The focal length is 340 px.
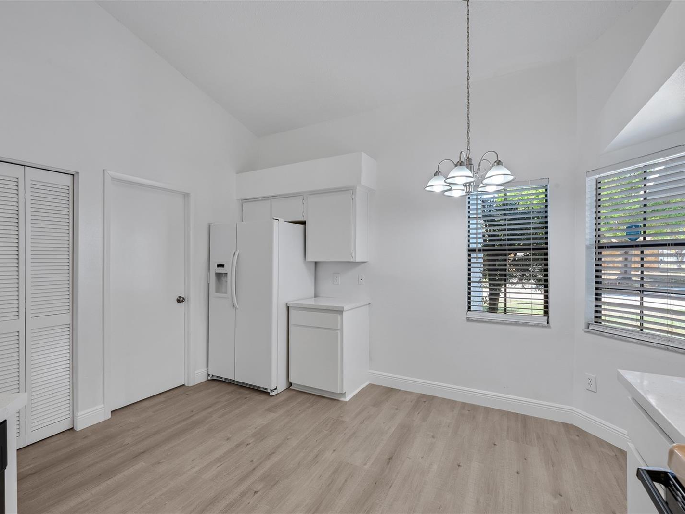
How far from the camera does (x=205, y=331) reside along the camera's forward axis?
3.75 meters

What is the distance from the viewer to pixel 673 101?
5.88ft

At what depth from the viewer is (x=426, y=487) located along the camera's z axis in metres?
2.06

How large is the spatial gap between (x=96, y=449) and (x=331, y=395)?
190cm

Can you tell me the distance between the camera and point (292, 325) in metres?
3.51

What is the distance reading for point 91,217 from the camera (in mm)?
2718

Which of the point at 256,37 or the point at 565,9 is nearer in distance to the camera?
the point at 565,9

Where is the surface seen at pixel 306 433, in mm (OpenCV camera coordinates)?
(-284, 1364, 2657)

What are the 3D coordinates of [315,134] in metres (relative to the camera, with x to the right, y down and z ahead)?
(-0.34, -1.47, 4.10)

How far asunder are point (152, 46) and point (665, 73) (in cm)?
376

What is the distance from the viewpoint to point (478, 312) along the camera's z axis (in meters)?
3.23

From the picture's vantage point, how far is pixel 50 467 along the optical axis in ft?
6.99

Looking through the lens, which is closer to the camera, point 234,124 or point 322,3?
point 322,3

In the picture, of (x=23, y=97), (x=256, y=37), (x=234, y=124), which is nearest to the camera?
(x=23, y=97)

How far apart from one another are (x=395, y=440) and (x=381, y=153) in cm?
272

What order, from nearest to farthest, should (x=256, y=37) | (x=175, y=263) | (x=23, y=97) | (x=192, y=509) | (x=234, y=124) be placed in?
(x=192, y=509) → (x=23, y=97) → (x=256, y=37) → (x=175, y=263) → (x=234, y=124)

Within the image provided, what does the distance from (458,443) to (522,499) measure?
0.60 m

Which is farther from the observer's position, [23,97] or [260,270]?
[260,270]

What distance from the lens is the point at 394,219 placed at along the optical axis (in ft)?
11.9

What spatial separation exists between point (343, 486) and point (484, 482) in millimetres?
853

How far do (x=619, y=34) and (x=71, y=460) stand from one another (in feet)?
15.7

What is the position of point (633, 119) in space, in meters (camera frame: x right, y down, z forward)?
(1.67, -0.79, 2.04)

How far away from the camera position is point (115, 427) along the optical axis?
8.81ft
